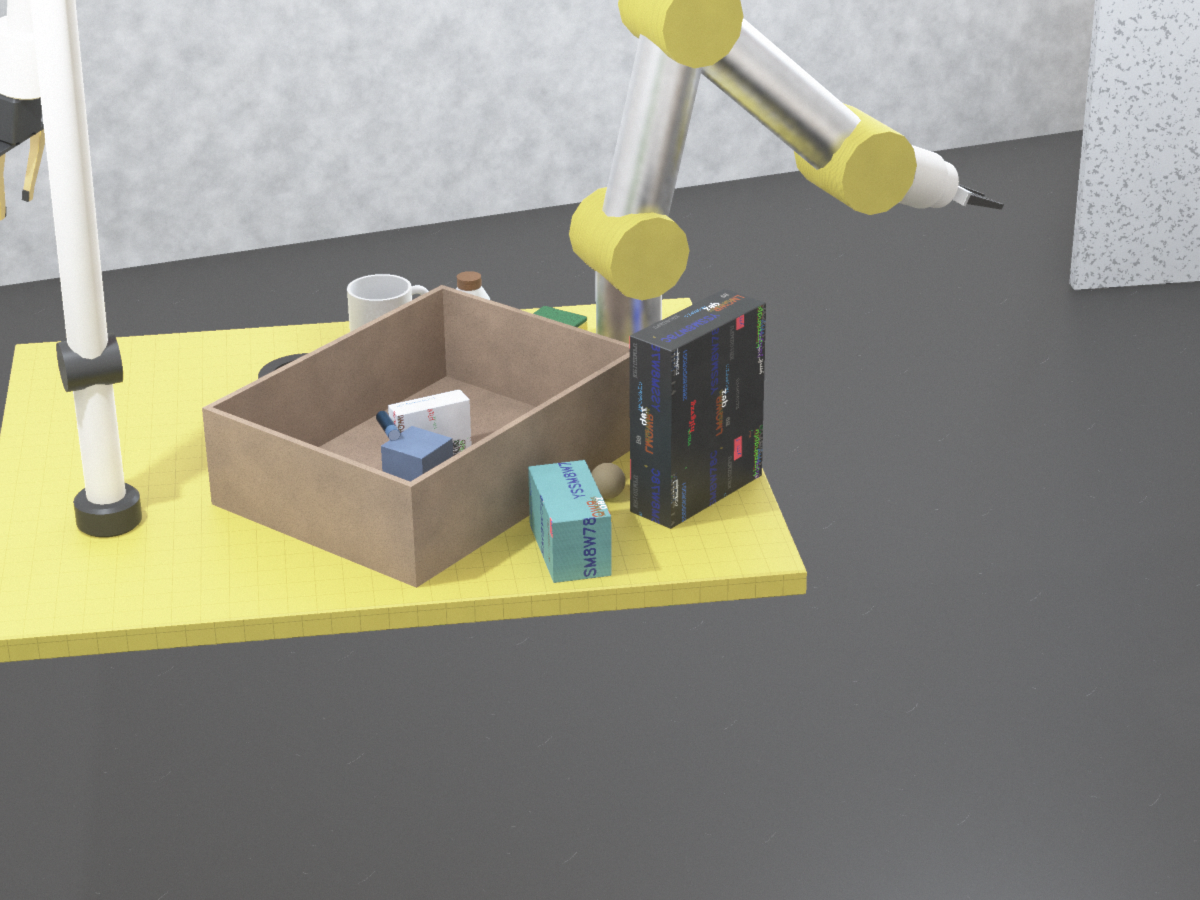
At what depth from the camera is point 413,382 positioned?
2.853 m

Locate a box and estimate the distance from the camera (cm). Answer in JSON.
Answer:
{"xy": [570, 521], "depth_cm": 244.7}

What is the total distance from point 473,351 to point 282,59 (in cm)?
268.9

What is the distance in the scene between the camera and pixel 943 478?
454.5cm

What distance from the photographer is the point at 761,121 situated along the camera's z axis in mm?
2801

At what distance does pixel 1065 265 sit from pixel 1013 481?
105.1 cm

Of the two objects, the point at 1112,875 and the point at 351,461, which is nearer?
the point at 351,461

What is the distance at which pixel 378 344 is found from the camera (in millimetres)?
2779

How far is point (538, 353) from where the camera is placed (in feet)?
9.156

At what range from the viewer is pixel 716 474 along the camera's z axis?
102.65 inches

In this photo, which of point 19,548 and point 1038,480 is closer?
point 19,548

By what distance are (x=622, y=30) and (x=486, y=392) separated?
291.8 centimetres

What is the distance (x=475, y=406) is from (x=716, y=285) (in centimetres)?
256.9

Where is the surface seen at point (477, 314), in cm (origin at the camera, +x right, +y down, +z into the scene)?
(-14.6, -16.1, 282.8)

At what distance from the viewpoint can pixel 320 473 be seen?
8.189 feet

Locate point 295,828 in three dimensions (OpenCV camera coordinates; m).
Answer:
(-0.461, 0.573, 3.599)

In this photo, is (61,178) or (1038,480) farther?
(1038,480)

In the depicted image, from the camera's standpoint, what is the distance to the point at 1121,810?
3.618 meters
